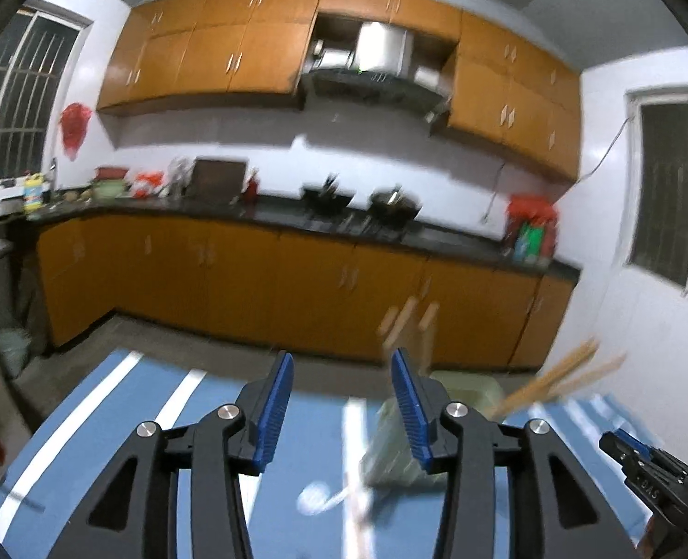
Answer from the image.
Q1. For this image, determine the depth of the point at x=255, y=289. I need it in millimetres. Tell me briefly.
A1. From where the picture was taken, the point at x=255, y=289 is about 1455 mm away.

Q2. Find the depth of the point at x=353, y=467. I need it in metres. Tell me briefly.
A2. The depth of the point at x=353, y=467 is 0.310 m.

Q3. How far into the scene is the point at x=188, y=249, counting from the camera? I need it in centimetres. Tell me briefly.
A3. The camera sees the point at x=188, y=249 at a depth of 137.5 cm.

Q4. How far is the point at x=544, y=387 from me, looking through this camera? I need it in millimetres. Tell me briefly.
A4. In camera coordinates, the point at x=544, y=387 has a depth of 212 mm.

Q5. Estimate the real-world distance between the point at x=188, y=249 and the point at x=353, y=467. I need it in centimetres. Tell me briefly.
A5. Straight-line distance, the point at x=188, y=249 to the point at x=353, y=467: 142.5 cm.

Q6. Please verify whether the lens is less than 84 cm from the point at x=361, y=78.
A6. No.

